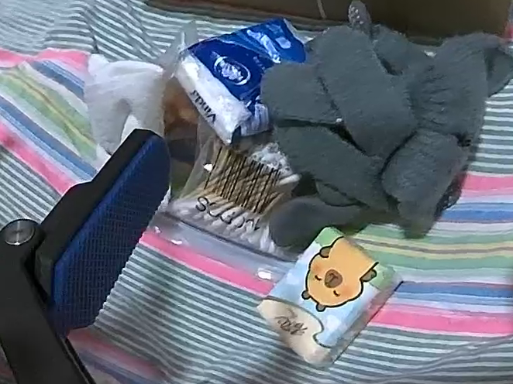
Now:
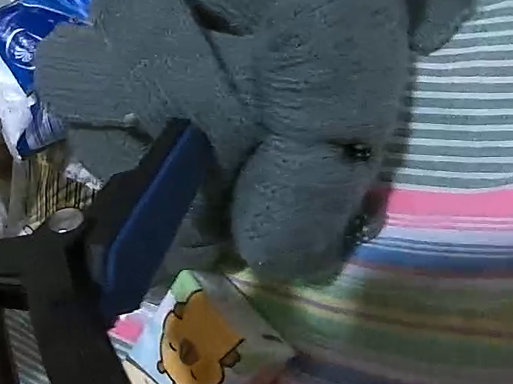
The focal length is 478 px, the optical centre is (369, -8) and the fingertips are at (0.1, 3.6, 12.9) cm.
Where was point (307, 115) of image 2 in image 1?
[446, 117]
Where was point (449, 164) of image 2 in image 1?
[500, 159]
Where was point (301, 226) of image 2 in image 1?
[435, 180]
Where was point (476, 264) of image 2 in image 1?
out of view
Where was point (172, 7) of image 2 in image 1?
[370, 57]
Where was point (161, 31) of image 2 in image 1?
[365, 69]
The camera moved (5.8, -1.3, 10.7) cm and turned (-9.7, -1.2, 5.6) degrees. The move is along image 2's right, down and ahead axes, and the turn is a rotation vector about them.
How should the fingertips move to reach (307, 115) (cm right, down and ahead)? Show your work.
Same point in image 1: (446, 117)
Lens distortion: small
Corrected for the turn = (446, 117) rotated by (9.7, 1.2, -5.6) degrees = (462, 26)
Shift in x = 462 − 307 = 155 px
Pixels from centre = 462 − 369 = 93 px
Depth = (focal length × move right − pixels from centre × move ahead) / shift = (478 × 5.8 − 93 × 10.7) / 155 = (2772.4 − 995.1) / 155 = 1777.3 / 155 = 11.5 cm
Right of the camera = (x − centre x) × depth / focal length = (307 − 369) × 11.5 / 478 = -1.5 cm
Down from the camera = (y − centre y) × depth / focal length = (115 − (-8)) × 11.5 / 478 = 3.0 cm
From the fingertips = (right, down, depth) − fingertips = (-1.5, 3.0, 11.5) − (0.1, 3.6, 12.9) = (-1.6, -0.6, -1.4) cm
Between the fingers? yes
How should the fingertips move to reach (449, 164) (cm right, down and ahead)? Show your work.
Same point in image 1: (500, 159)
Lens distortion: too large to triangulate
Depth ≈ 14.1 cm
Right of the camera ≈ 2.5 cm
Down from the camera ≈ 5.4 cm
From the fingertips = (right, down, depth) − fingertips = (2.5, 5.4, 14.1) − (0.1, 3.6, 12.9) = (2.4, 1.8, 1.2) cm
Between the fingers? no
